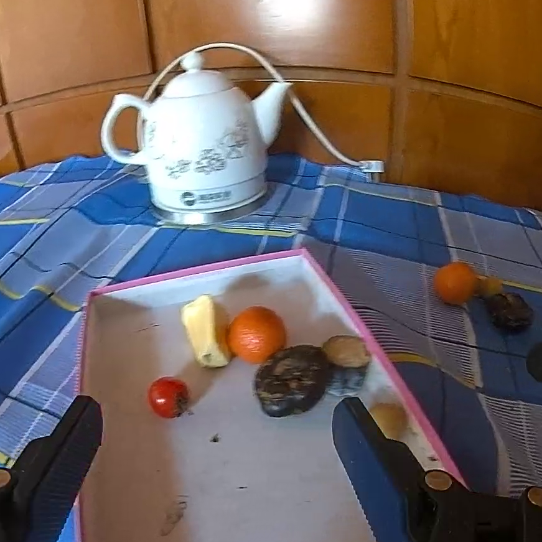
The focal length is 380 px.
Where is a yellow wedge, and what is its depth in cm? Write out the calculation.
Pixel: (201, 331)
Edge pixels: (197, 298), (219, 367)
Span in the image = sqrt((219 - 197)**2 + (367 - 298)**2) = 72 px
Actual span ~ 5.1 cm
Distance = focal length * actual span / span in the image = 380 * 5.1 / 72 = 26.9 cm
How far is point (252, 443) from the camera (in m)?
0.22
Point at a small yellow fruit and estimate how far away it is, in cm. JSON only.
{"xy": [389, 419], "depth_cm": 19.3}
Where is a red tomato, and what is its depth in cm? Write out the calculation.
Pixel: (168, 397)
Edge pixels: (168, 377), (168, 418)
Span in the image = 418 - 377 = 41 px
Actual span ~ 2.5 cm
Distance = focal length * actual span / span in the image = 380 * 2.5 / 41 = 23.2 cm
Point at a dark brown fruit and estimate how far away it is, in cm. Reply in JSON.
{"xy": [292, 379], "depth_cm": 21.5}
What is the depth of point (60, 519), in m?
0.07
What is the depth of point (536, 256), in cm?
34.6
